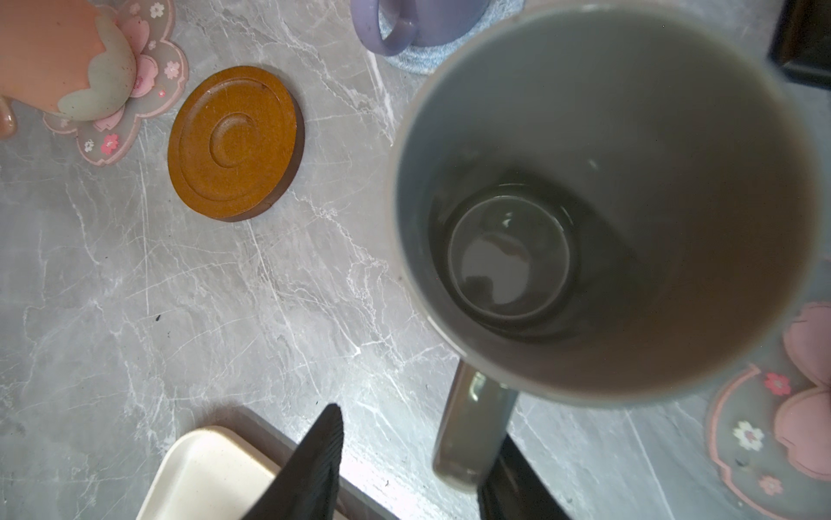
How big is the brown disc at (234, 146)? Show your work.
Physical size: about 10.8 cm
Opposite edges: (201, 213), (271, 74)
Apparent size = sqrt((271 - 201)^2 + (213 - 74)^2) = 156 px
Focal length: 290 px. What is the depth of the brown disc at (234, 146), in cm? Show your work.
Depth = focal length * physical size / apparent size = 290 * 10.8 / 156 = 20.1 cm
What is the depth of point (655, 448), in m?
0.149
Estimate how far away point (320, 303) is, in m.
0.195
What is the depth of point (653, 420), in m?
0.150
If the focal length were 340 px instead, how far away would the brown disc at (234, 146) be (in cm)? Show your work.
Depth = focal length * physical size / apparent size = 340 * 10.8 / 156 = 23.5 cm
